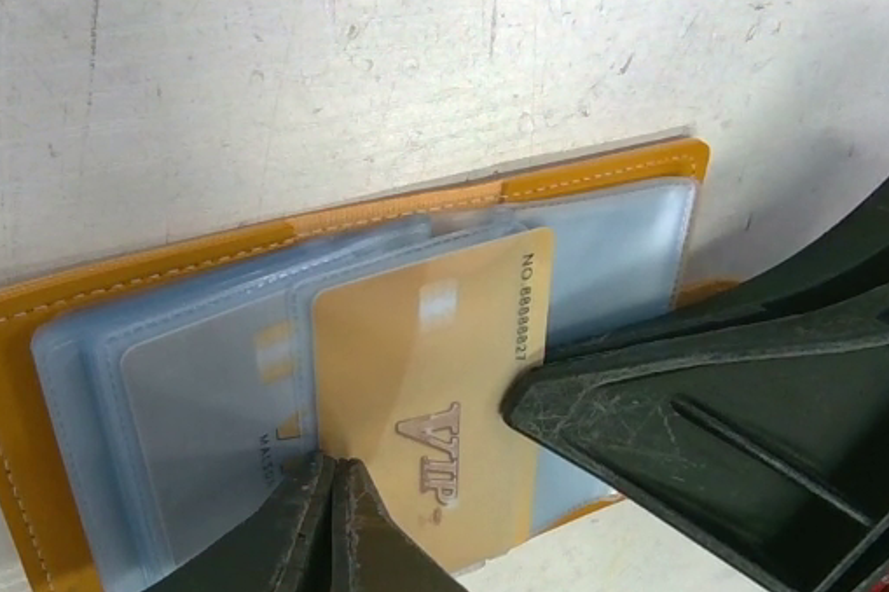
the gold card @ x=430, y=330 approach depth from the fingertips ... 2.1 cm
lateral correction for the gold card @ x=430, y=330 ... right
